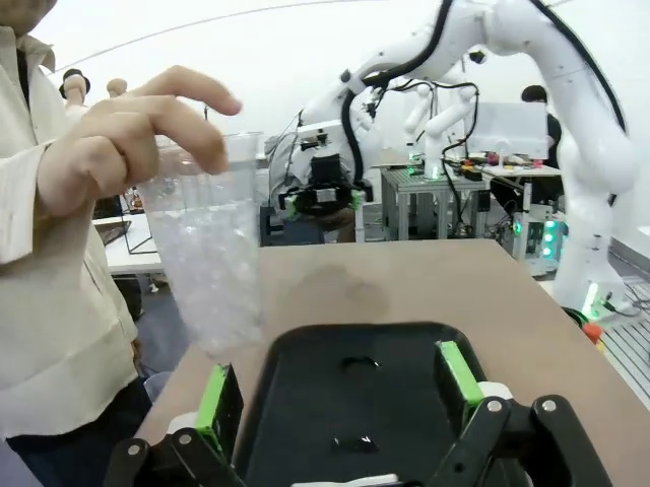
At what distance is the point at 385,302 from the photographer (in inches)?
23.85

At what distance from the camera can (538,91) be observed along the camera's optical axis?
95.12 inches

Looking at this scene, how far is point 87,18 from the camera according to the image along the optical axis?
296.3 cm

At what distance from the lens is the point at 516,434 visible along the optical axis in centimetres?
9.5

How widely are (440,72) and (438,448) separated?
2.031ft

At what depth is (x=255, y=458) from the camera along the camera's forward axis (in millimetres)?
324

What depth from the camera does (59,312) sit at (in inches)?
13.53

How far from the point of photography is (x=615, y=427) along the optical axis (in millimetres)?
297

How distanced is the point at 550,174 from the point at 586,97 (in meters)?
2.072

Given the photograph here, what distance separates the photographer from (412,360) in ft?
1.504

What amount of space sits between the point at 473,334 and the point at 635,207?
9.840ft

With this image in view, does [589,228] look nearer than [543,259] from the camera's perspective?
Yes

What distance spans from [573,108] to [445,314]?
0.461m

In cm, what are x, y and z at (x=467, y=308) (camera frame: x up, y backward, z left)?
(-7.6, -56.9, -22.0)

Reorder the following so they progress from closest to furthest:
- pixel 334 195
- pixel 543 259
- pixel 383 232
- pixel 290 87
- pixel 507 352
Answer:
pixel 507 352
pixel 334 195
pixel 543 259
pixel 383 232
pixel 290 87

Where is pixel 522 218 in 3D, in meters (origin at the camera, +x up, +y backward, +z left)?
(0.329, -2.479, -1.415)

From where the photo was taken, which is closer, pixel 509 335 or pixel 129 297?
pixel 509 335

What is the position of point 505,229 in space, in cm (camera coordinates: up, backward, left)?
(26.0, -267.3, -136.0)

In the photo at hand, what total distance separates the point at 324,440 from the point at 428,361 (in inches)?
7.05

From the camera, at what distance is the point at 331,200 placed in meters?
0.581

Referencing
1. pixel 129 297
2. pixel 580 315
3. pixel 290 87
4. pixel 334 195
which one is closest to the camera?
pixel 334 195

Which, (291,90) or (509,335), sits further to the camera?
(291,90)

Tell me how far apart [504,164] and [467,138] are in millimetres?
361
